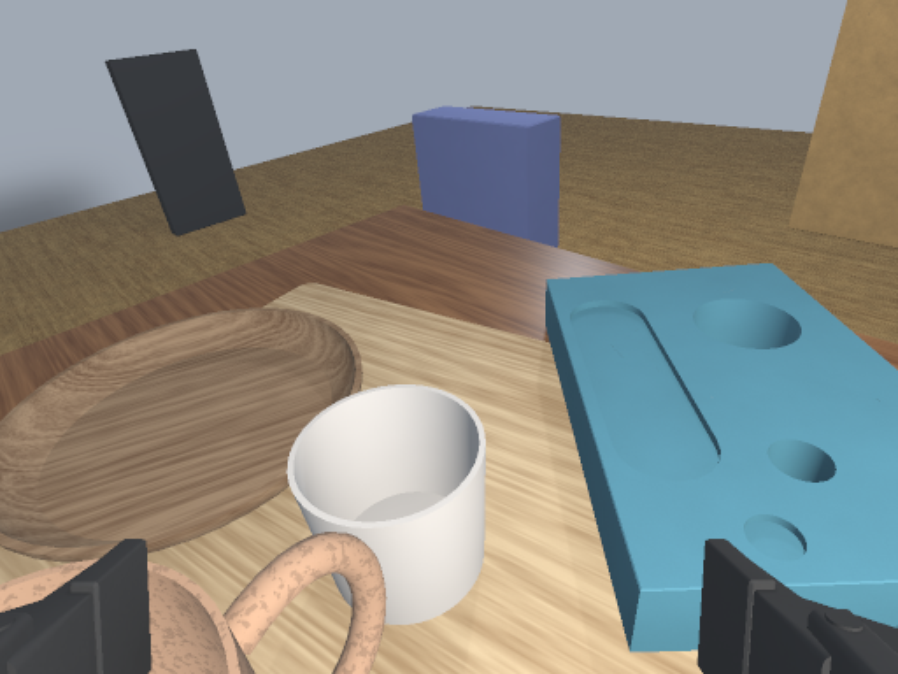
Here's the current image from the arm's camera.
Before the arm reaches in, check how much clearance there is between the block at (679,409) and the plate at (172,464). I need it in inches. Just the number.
4

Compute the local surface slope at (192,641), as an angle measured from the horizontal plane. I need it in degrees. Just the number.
89

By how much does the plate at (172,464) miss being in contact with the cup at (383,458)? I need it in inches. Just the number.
1

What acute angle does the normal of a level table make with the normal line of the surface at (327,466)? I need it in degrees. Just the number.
86

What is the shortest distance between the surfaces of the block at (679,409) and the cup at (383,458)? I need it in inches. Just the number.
2

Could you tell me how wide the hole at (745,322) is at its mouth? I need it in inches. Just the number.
2

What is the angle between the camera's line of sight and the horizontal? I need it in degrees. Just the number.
32

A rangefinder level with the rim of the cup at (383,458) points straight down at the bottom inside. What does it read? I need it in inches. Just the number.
2

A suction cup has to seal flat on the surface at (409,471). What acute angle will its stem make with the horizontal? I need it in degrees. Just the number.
4

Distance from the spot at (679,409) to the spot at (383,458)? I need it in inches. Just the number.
5

